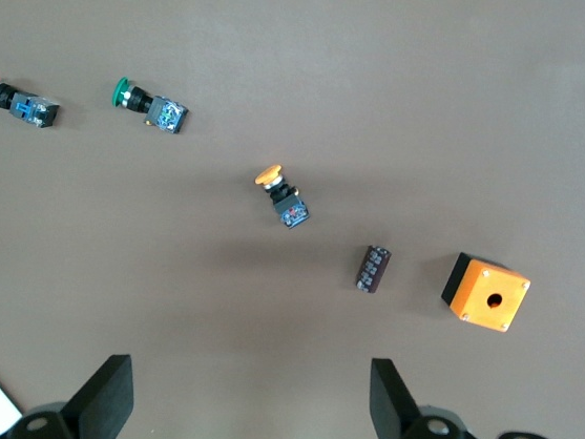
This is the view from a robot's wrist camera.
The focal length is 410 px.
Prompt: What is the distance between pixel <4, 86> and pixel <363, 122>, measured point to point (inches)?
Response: 17.4

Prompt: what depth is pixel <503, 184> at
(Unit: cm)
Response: 56.6

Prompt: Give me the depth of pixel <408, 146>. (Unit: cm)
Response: 54.5

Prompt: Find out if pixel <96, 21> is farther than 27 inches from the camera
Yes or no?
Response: no

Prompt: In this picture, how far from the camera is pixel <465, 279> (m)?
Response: 0.559

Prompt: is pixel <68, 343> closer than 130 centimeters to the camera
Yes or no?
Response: yes

